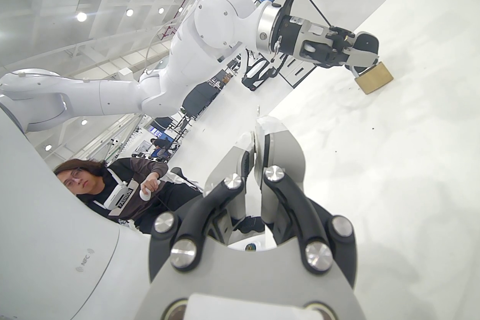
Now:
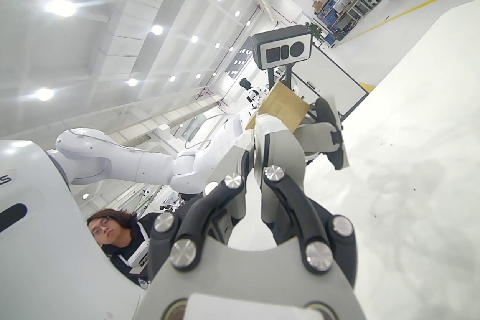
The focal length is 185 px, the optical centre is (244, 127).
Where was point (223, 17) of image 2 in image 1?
out of view
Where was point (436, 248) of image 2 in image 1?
[383, 176]
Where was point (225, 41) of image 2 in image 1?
out of view
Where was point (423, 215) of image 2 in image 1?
[375, 149]
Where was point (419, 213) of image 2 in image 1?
[372, 147]
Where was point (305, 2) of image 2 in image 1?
out of view
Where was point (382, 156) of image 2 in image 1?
[347, 99]
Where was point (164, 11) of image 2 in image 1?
out of view
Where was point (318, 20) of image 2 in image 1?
out of view
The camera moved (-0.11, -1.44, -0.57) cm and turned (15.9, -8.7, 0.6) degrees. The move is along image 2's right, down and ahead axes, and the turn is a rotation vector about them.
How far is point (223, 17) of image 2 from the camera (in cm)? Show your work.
Match in image 1: out of view, so can't triangulate
Depth ≈ 565.2 cm
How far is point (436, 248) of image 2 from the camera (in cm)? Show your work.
Match in image 1: (383, 176)
Lens distortion: too large to triangulate
Depth ≈ 15.7 cm
